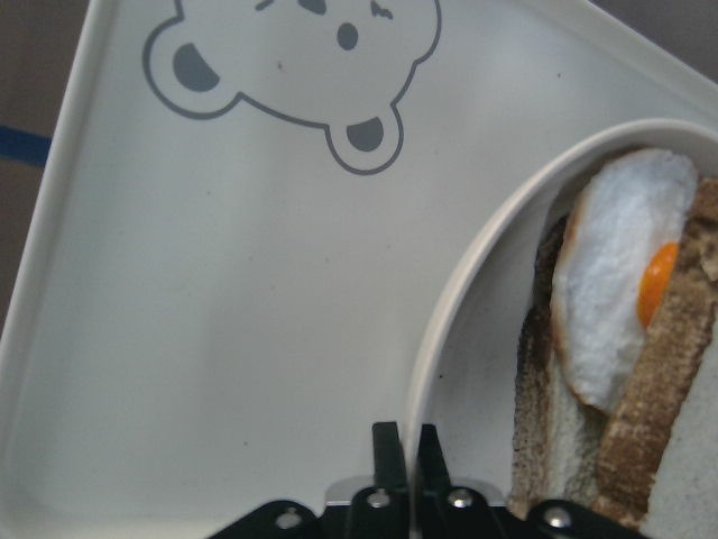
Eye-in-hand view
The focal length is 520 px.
Lengthwise, the egg-topped slice at 626,219 comes in at around 3.3 inches.
From the image, the width of the egg-topped slice at 626,219 is estimated at 1.3 inches.
The egg-topped slice at 626,219 lies at roughly 6.6 inches from the camera.
